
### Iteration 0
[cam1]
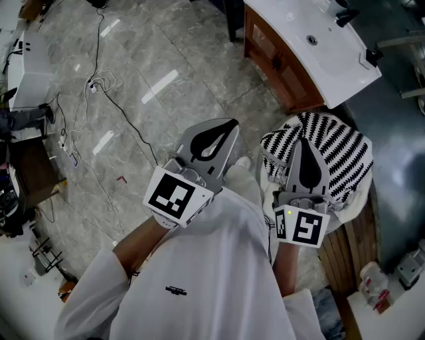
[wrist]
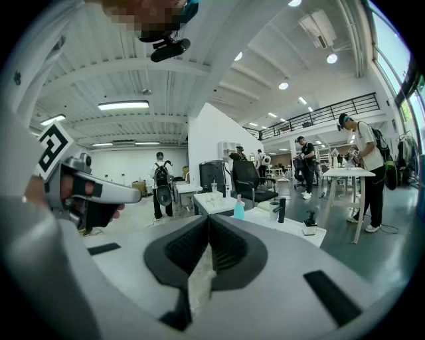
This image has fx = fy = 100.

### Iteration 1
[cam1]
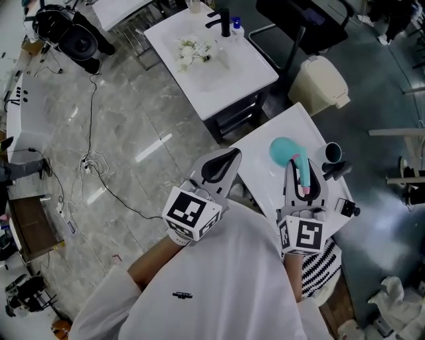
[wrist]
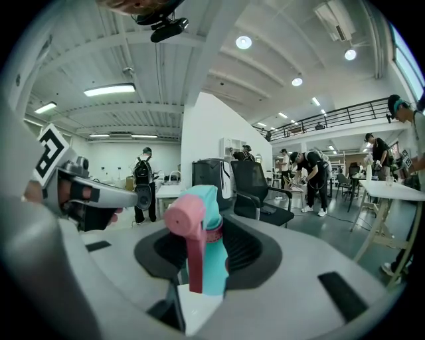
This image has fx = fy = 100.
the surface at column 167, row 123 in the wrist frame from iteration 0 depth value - 3.33 m
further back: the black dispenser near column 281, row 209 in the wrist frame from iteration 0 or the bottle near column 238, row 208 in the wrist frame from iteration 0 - the bottle
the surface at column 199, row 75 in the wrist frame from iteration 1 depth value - 1.22 m
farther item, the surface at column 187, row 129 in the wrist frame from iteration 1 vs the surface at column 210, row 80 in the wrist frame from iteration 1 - the surface at column 210, row 80 in the wrist frame from iteration 1
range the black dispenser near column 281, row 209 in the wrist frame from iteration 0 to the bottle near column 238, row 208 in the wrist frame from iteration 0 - 0.31 m
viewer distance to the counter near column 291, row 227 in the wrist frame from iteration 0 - 0.50 m
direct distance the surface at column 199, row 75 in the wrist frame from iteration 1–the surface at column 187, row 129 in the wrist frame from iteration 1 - 1.17 m
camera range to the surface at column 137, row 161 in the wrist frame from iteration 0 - 4.51 m
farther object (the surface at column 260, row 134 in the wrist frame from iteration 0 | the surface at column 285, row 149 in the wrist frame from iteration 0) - the surface at column 260, row 134 in the wrist frame from iteration 0
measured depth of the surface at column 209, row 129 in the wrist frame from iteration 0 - 3.53 m
